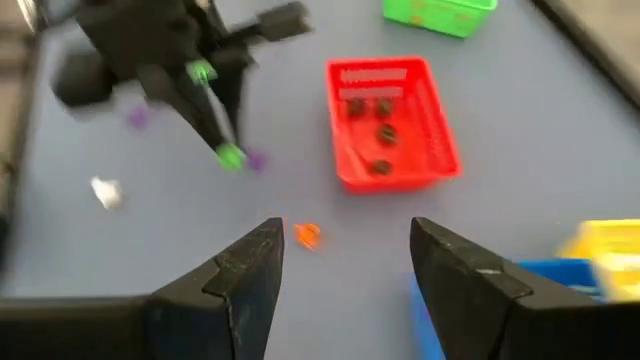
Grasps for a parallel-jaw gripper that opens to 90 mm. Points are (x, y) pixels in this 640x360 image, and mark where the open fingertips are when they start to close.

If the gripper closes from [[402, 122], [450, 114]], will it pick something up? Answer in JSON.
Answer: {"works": true}

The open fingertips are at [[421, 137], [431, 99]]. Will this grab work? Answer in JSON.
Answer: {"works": false, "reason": "finger_hits_object"}

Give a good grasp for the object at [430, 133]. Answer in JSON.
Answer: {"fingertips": [[405, 135], [444, 97]]}

